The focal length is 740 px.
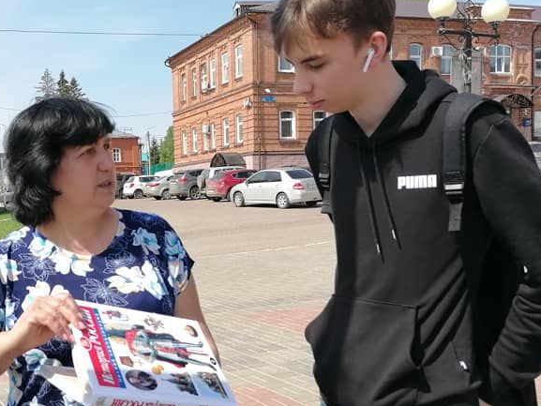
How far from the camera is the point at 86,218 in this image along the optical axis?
6.29 feet

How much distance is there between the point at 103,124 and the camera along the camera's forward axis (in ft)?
6.45

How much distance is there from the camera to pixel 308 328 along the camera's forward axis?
6.60 ft

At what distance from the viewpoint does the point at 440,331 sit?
1.74 meters

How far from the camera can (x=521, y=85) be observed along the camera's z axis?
5028 centimetres

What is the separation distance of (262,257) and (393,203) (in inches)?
505

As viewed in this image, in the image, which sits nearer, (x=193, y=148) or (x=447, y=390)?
(x=447, y=390)

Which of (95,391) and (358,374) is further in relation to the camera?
(358,374)

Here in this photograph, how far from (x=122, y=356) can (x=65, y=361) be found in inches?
11.4

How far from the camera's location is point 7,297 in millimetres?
1787

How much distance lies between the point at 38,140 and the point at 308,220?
20.0 m

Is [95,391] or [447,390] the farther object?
[447,390]

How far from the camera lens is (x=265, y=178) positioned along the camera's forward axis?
28059 mm

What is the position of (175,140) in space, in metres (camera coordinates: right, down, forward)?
(-7.32, -4.82, 57.35)

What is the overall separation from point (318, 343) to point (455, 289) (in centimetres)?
39

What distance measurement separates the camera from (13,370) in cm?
178

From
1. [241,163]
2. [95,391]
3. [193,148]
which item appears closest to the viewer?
[95,391]

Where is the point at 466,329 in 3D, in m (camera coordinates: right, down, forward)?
(0.44, 0.29, 1.74)

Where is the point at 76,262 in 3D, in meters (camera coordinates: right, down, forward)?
(-0.49, 0.15, 1.85)

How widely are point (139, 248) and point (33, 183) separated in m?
0.33

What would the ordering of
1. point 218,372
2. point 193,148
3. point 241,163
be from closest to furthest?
1. point 218,372
2. point 241,163
3. point 193,148

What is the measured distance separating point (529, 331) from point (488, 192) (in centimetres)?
32

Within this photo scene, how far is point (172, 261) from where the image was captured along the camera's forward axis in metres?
2.00
